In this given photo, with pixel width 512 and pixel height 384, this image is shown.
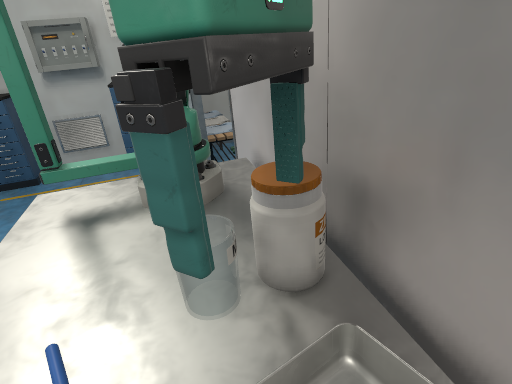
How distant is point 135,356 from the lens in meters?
0.32

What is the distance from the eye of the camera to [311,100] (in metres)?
0.46

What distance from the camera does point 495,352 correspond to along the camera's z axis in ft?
0.81

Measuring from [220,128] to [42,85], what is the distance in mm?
1962

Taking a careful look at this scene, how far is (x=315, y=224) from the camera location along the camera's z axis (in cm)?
34.6

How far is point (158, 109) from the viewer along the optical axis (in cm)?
11.3

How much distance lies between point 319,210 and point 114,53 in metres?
3.65

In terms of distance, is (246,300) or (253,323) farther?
(246,300)

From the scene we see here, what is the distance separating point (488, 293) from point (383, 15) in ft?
0.82

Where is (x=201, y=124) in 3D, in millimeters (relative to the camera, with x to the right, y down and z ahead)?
(-370, -458, 2154)

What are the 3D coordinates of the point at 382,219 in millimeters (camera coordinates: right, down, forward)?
(140, 31, 352)

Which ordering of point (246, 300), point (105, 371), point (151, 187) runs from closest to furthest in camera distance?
point (151, 187) < point (105, 371) < point (246, 300)

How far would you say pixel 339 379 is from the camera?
27.5 cm

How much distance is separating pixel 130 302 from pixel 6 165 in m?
3.47

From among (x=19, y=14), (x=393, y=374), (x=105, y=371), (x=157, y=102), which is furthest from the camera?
(x=19, y=14)

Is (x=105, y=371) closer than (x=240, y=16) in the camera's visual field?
No

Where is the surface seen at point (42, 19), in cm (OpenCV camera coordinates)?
(-203.7, -164.6, 303.0)

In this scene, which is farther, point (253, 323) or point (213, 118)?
point (213, 118)

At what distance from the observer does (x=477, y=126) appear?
0.22m

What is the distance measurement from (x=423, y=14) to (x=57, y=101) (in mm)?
3872

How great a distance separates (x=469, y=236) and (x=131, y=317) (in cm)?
34.8

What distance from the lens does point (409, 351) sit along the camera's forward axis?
296mm

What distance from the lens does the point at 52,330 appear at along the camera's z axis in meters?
0.36
